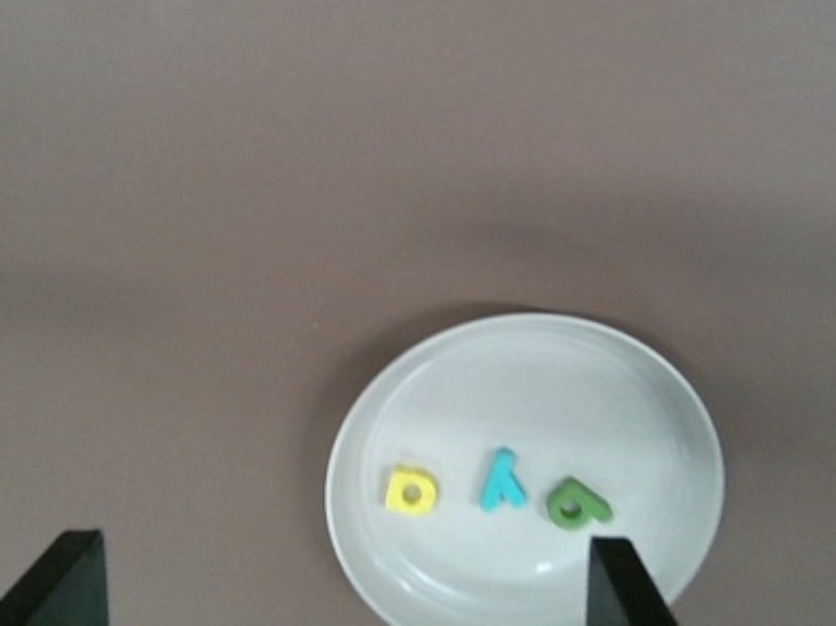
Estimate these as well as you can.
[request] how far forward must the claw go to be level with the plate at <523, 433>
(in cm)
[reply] 25.3
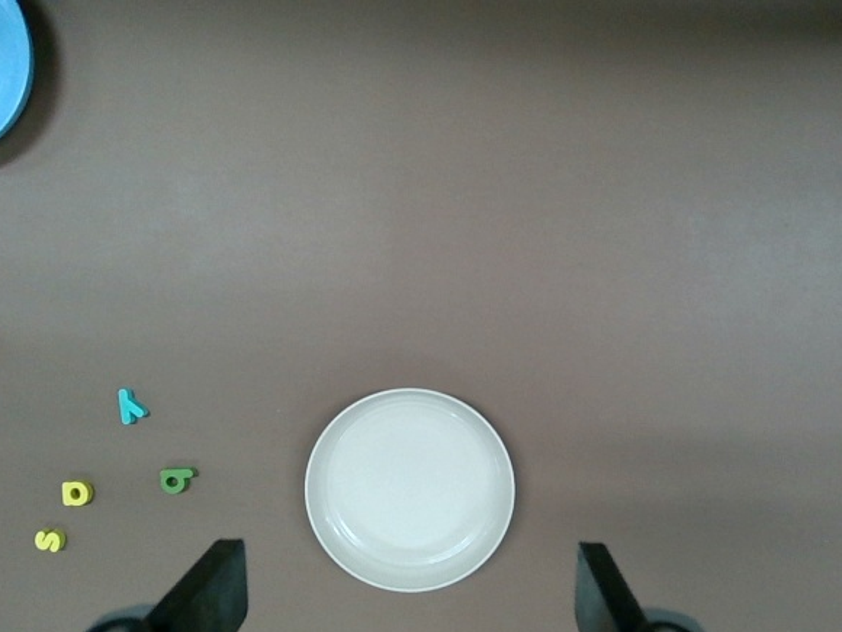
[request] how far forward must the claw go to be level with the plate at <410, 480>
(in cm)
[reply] 37.6
